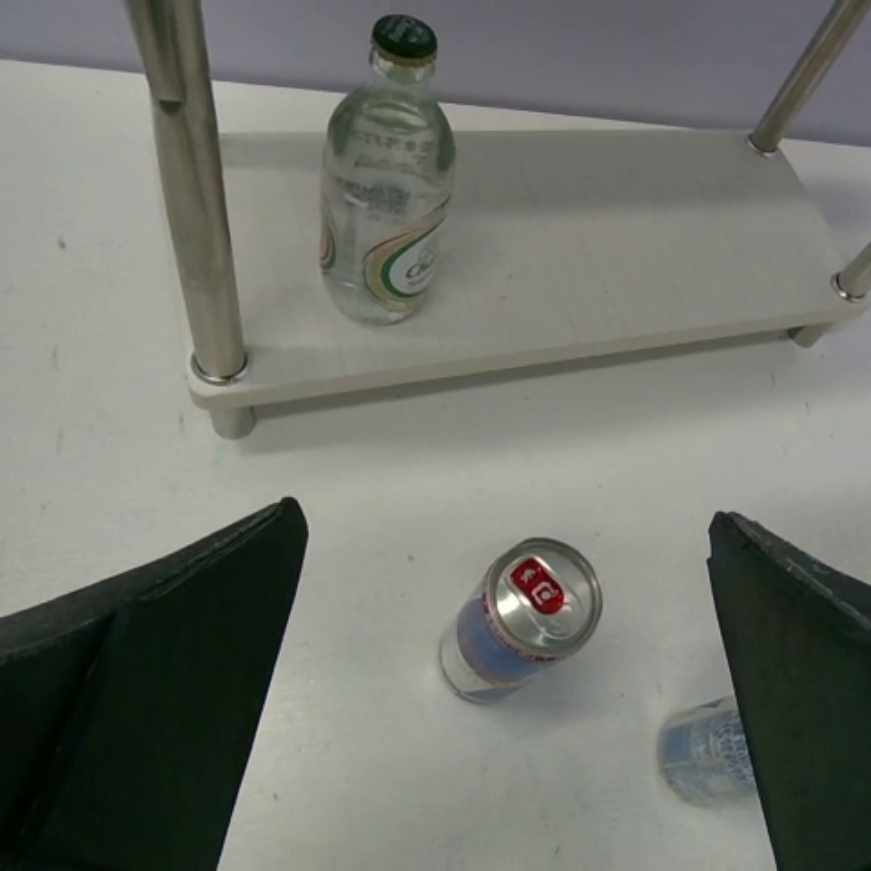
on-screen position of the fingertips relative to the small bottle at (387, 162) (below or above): below
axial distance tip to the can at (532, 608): 5 centimetres
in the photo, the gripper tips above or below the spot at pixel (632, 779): above
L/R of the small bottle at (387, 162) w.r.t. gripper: left
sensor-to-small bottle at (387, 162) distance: 33 centimetres
